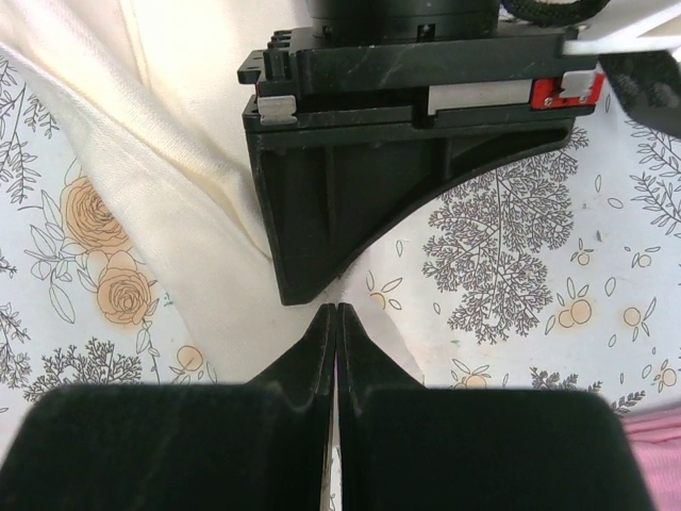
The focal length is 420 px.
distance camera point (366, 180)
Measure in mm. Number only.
142
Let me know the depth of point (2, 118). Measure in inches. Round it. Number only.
8
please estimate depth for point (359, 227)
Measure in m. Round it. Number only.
0.15
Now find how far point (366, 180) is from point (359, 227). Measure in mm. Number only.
19
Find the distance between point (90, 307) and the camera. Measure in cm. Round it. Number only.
20
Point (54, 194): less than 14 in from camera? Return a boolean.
True
